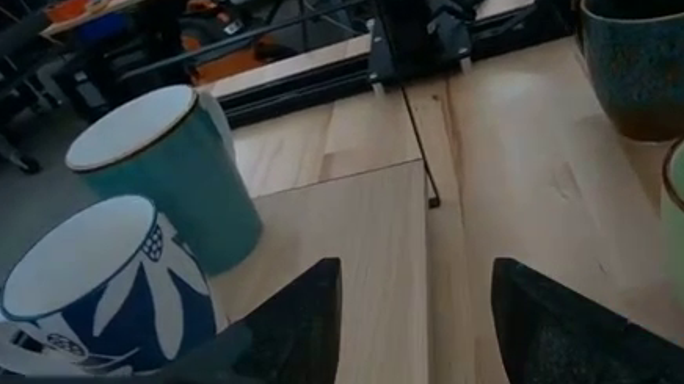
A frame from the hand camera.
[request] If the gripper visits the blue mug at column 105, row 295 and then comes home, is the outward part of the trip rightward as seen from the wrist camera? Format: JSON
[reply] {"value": "no"}
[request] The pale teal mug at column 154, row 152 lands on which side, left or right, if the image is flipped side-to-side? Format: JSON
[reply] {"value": "right"}
